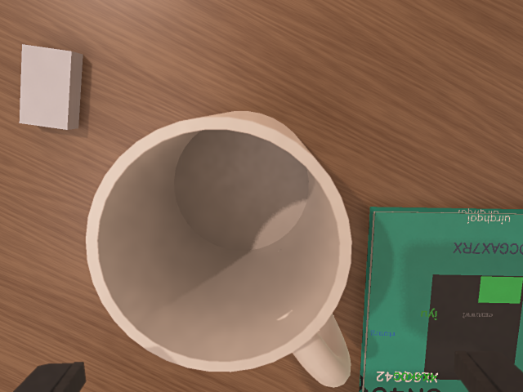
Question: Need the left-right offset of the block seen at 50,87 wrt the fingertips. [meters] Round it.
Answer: left: 0.09 meters

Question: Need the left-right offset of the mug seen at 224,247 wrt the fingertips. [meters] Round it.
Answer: left: 0.02 meters

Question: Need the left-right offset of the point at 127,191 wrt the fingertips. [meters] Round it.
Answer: left: 0.04 meters

